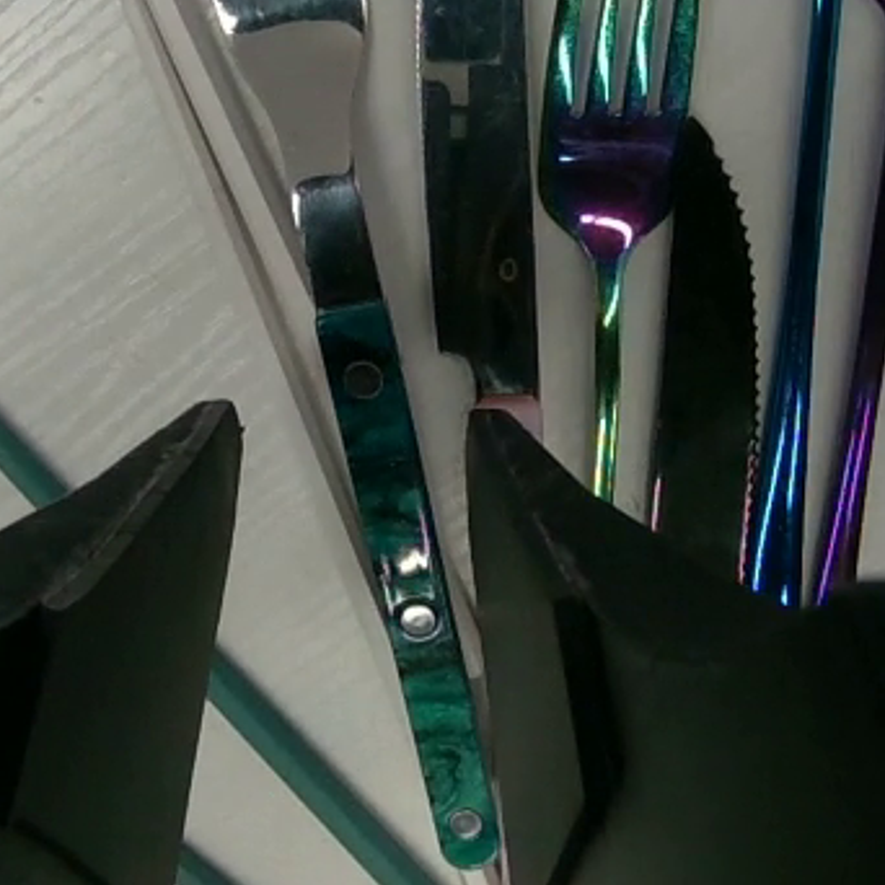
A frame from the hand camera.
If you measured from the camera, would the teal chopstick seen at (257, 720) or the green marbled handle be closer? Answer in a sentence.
Comparing how far the teal chopstick seen at (257, 720) and the green marbled handle are from the camera, the nearer is the green marbled handle.

